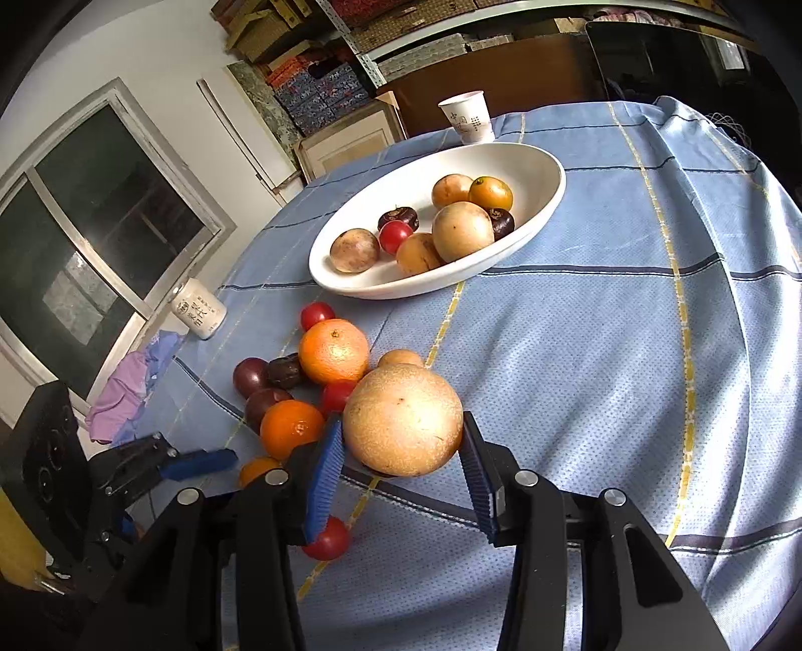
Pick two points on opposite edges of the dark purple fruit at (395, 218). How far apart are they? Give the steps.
Actual size: about 3.7 cm
Edge pixels: (379, 218), (418, 219)
Size in pixels = sqrt((418 - 379)^2 + (219 - 218)^2) = 39 px
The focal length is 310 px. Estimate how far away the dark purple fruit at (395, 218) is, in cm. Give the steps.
Distance = focal length * actual size / size in pixels = 310 * 3.7 / 39 = 29.4 cm
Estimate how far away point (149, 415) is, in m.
0.378
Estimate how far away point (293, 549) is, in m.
0.148
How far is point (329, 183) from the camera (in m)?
0.626
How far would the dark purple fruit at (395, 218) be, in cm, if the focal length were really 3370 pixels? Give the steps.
Distance = focal length * actual size / size in pixels = 3370 * 3.7 / 39 = 319.7 cm
